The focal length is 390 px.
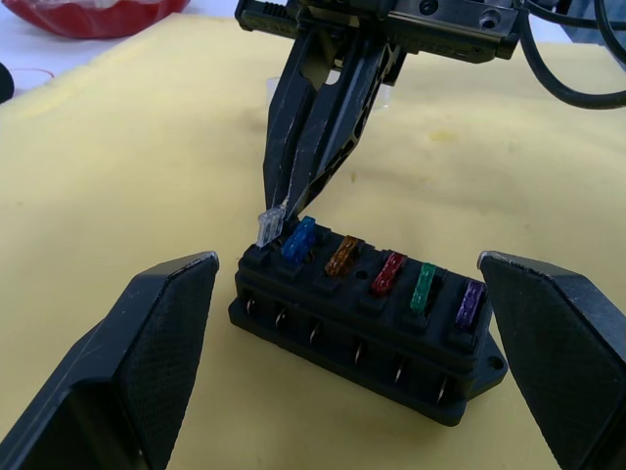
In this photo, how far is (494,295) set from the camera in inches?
3.79

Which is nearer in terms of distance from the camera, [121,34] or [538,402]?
[538,402]

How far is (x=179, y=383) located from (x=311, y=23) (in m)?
0.135

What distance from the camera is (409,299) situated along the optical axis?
0.444 feet

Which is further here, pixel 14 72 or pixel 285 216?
pixel 14 72

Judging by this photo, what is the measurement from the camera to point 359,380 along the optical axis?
0.459ft

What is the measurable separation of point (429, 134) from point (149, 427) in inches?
10.24

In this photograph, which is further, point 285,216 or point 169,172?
point 169,172

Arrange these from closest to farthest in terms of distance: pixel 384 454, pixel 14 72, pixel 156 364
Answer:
1. pixel 156 364
2. pixel 384 454
3. pixel 14 72

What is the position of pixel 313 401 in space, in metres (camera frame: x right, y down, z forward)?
(0.000, 0.060, 0.137)

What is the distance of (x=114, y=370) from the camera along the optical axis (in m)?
0.056

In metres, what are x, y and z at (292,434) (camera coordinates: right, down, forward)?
(-0.007, 0.067, 0.129)

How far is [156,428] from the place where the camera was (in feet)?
0.219

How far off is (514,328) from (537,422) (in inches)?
0.75

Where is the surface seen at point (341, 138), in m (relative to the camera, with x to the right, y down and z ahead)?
(0.010, -0.035, 0.142)

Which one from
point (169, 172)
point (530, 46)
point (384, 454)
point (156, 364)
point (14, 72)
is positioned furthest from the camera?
point (14, 72)

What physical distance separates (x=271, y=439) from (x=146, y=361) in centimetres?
8.0

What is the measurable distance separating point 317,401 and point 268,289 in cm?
4.4

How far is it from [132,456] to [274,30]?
17.7 cm

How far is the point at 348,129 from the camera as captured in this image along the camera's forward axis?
0.463 ft

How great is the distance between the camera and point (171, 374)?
0.072m

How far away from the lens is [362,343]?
138mm

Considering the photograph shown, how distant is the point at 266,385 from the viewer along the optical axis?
14.2 cm
